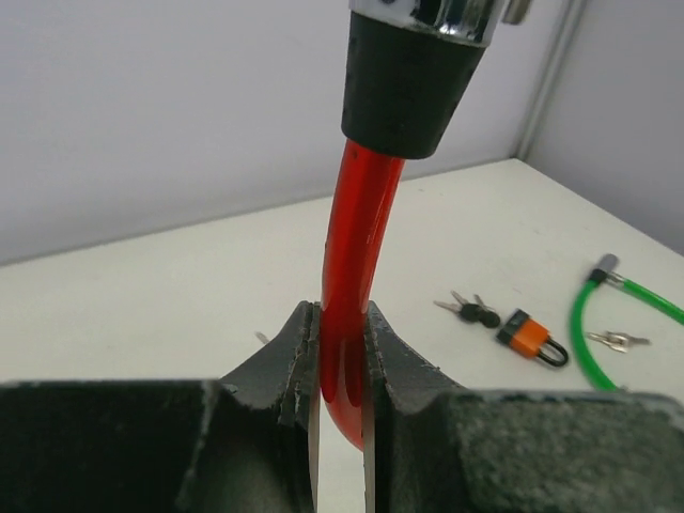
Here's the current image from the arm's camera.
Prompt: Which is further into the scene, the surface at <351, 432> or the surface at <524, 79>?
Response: the surface at <524, 79>

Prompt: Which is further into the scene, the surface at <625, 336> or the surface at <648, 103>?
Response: the surface at <648, 103>

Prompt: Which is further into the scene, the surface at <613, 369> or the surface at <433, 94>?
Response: the surface at <613, 369>

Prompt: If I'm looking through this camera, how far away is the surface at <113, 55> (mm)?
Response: approx. 447 mm

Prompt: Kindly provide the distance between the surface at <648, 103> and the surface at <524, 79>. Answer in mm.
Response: approx. 203 mm

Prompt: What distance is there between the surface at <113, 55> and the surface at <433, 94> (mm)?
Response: approx. 497 mm

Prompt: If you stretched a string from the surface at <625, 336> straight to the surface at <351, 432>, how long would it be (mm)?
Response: approx. 473 mm

